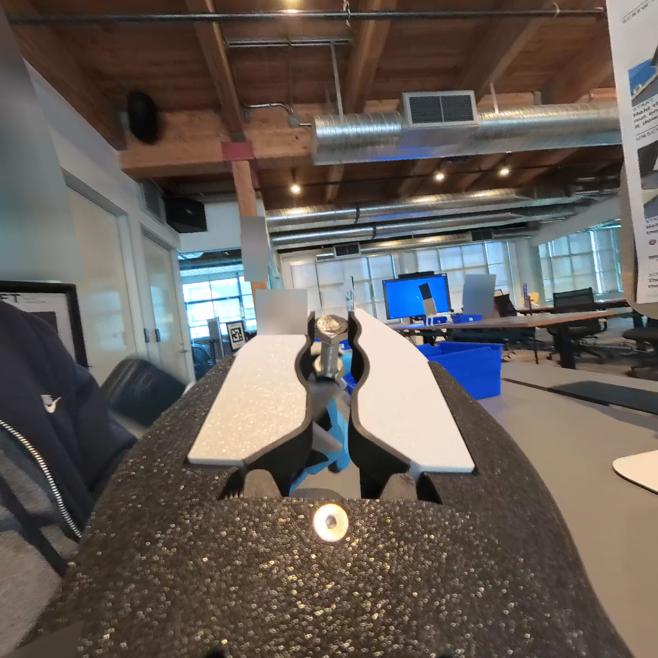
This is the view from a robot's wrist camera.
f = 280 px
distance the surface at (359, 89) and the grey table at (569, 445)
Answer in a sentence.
The distance of the surface at (359, 89) from the grey table at (569, 445) is about 3.18 m.
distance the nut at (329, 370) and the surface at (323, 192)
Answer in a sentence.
The distance of the nut at (329, 370) from the surface at (323, 192) is about 4.97 m.
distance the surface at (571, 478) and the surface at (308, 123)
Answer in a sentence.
The distance of the surface at (571, 478) from the surface at (308, 123) is about 3.62 m.
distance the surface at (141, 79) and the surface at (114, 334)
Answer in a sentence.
The distance of the surface at (141, 79) from the surface at (114, 334) is about 2.31 m.
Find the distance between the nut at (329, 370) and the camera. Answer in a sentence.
The estimated depth of the nut at (329, 370) from the camera is 0.15 m.
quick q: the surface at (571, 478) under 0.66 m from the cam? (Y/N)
Y.
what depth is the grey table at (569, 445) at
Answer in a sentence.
Along the camera's viewing axis, the grey table at (569, 445) is 0.34 m out.
